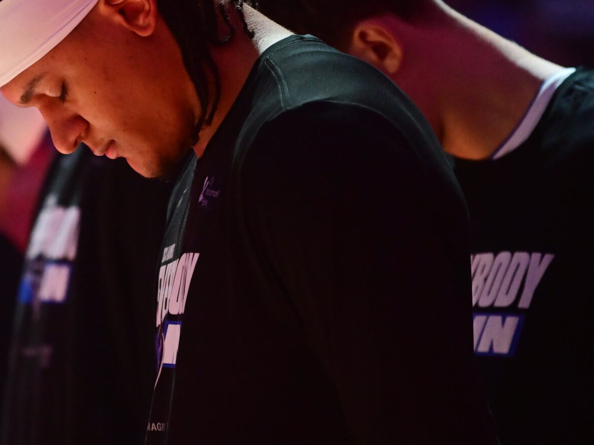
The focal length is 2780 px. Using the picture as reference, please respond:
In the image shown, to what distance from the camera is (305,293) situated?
9.95 ft

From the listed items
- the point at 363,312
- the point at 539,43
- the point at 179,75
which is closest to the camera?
the point at 363,312

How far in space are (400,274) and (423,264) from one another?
0.04 m

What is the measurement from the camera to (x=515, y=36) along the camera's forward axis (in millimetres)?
9806

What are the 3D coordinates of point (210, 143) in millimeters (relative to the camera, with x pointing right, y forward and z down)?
(-109, 3486, -100)

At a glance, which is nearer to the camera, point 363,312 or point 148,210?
point 363,312

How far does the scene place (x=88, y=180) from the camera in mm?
5159

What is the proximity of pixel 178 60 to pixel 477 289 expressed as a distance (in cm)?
89

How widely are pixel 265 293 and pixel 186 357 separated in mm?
185

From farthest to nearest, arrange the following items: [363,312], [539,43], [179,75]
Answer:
[539,43], [179,75], [363,312]

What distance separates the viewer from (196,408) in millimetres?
3228

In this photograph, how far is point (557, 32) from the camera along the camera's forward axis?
31.6 feet

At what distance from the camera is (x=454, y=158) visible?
14.9 ft

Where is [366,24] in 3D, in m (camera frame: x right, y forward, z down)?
(0.11, 4.55, -0.32)

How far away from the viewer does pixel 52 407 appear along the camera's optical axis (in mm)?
5070

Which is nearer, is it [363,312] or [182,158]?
[363,312]

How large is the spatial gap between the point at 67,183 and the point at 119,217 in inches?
15.1

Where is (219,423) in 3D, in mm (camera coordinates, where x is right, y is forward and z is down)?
(-89, 3188, 230)

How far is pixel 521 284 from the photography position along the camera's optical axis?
414 cm

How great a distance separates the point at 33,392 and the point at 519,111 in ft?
4.07

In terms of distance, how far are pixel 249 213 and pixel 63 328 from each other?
199cm

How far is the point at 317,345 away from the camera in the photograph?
308 cm

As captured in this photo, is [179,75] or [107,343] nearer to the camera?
[179,75]
